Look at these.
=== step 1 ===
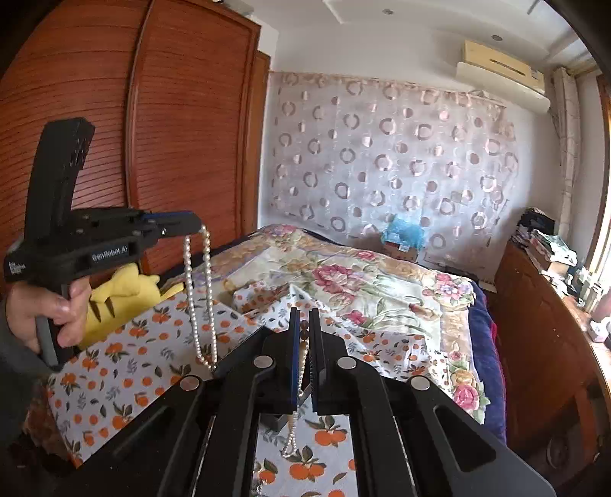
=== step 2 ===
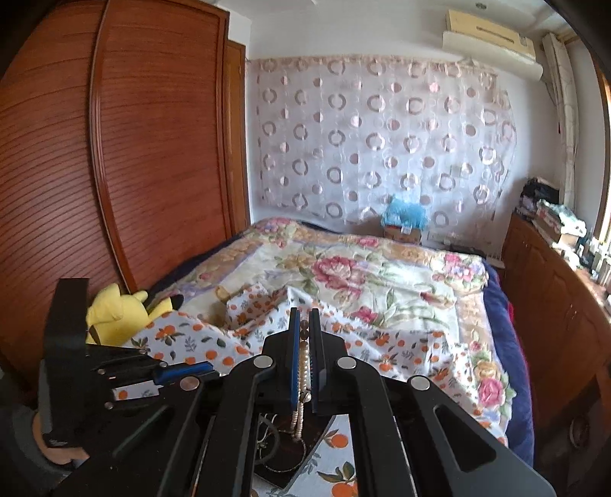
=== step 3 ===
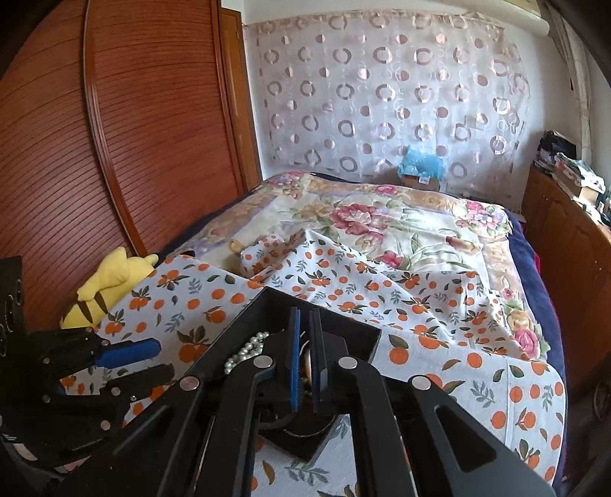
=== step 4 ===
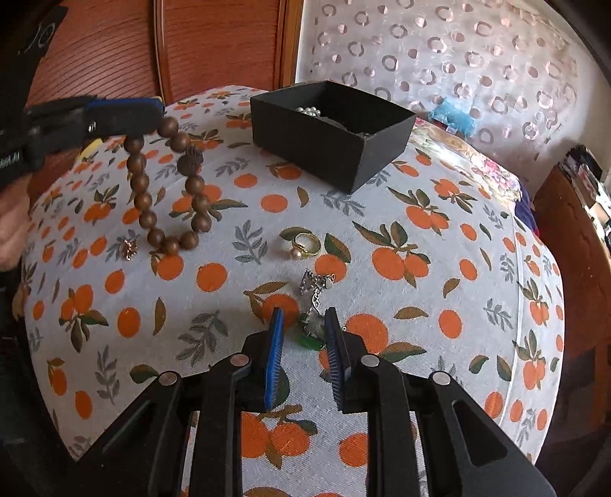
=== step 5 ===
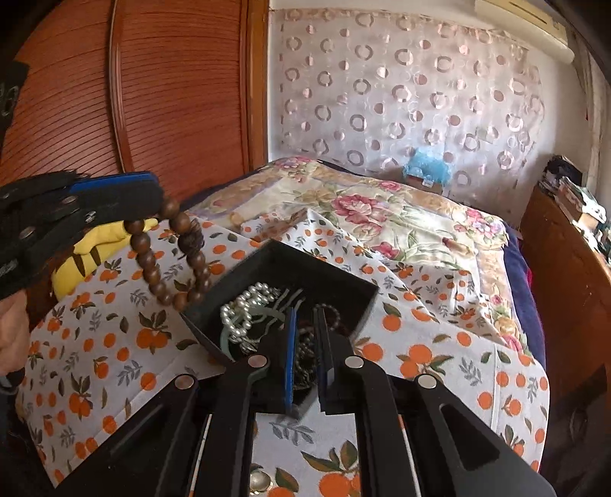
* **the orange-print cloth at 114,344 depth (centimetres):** 20
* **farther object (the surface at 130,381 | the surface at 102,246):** surface at 102,246
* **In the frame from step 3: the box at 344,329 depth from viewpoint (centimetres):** 21
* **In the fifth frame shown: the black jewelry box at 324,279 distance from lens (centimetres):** 23
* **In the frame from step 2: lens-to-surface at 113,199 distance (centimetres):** 65
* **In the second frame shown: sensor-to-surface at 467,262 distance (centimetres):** 109
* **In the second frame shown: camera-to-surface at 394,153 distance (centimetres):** 166
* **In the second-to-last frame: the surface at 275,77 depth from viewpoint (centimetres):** 106
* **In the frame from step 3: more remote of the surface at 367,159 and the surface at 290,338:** surface at 367,159
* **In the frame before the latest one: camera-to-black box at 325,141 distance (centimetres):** 17
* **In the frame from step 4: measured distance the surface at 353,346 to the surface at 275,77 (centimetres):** 146
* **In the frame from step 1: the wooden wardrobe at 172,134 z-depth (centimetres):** 82
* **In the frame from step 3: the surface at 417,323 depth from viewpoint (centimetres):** 43
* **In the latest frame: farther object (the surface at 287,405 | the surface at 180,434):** surface at 287,405
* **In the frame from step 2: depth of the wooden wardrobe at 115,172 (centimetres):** 62
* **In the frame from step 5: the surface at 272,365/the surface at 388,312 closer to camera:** surface at 272,365
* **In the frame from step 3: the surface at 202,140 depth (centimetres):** 96
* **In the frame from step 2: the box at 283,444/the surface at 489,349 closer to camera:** box at 283,444
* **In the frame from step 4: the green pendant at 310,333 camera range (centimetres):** 13
